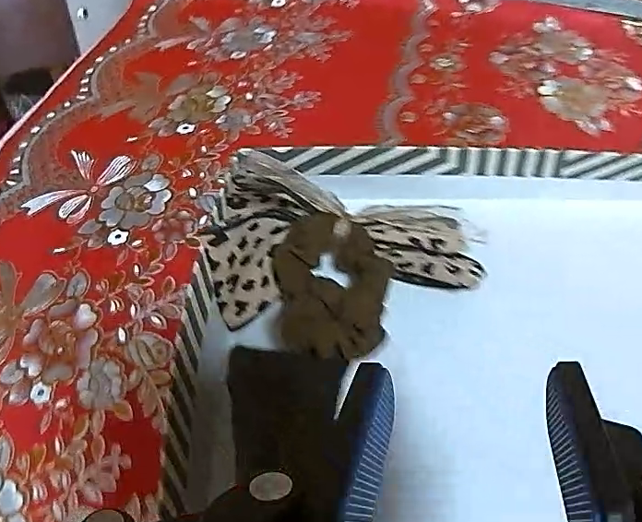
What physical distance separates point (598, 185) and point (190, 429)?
0.828 ft

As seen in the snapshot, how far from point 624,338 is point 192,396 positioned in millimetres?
202

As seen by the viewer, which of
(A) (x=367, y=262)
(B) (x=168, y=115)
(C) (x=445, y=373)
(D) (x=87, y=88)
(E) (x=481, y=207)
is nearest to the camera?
(C) (x=445, y=373)

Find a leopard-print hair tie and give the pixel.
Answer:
(325, 251)

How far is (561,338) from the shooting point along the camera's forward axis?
24.9 cm

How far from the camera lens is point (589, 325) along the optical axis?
25.3cm

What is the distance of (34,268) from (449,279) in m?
0.24

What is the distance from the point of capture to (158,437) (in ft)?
0.79

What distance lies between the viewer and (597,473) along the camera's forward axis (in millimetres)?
74

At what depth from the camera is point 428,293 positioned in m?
0.27

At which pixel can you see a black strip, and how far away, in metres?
(279, 426), 0.200 metres

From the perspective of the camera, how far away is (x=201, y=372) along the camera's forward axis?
0.24 metres

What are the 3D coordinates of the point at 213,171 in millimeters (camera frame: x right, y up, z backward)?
(-69, 55, -352)

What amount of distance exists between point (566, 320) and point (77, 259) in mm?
271

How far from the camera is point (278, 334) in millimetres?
265

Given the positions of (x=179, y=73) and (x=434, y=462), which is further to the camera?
(x=179, y=73)

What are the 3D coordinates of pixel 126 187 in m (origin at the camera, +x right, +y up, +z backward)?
(-0.127, 0.044, -0.349)

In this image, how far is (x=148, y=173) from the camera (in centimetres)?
35.8

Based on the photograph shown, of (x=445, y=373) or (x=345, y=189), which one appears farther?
(x=345, y=189)
